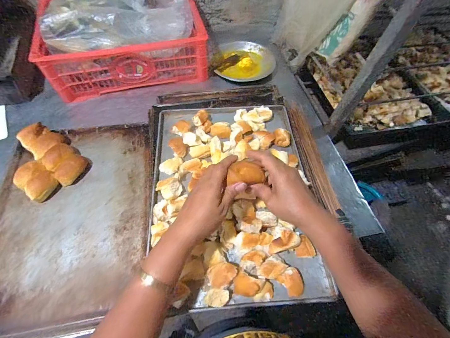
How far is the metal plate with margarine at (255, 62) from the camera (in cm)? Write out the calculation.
Edge pixels: (214, 70), (274, 70)
True size ≈ 20.4 cm
Apparent size = 274 − 214 = 60 px
Focal length ≈ 230 px
Depth = focal length × true size ÷ apparent size = 230 × 20.4 ÷ 60 = 78.2 cm
